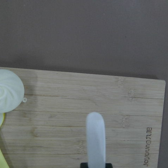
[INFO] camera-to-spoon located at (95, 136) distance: 146 mm.
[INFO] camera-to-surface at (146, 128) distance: 282 mm.
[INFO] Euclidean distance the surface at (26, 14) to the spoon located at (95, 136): 215 mm.
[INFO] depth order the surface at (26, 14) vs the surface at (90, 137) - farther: The surface at (26, 14).
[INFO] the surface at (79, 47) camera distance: 271 mm.
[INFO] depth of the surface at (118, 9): 280 mm.
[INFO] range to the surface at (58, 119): 255 mm.
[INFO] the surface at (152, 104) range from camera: 282 mm.
